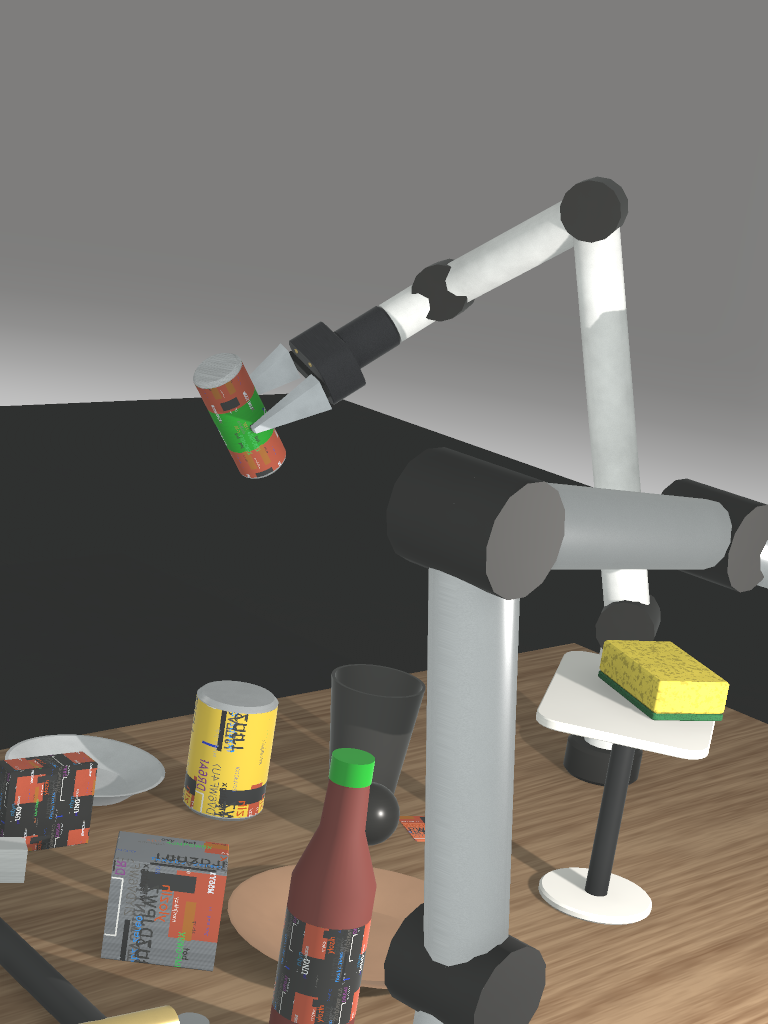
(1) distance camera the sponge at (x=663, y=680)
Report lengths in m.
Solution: 1.72
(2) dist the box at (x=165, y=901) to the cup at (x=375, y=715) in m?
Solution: 0.40
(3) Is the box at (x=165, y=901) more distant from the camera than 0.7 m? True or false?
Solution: true
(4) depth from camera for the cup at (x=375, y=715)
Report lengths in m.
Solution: 1.92
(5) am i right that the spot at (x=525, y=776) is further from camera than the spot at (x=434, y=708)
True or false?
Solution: true
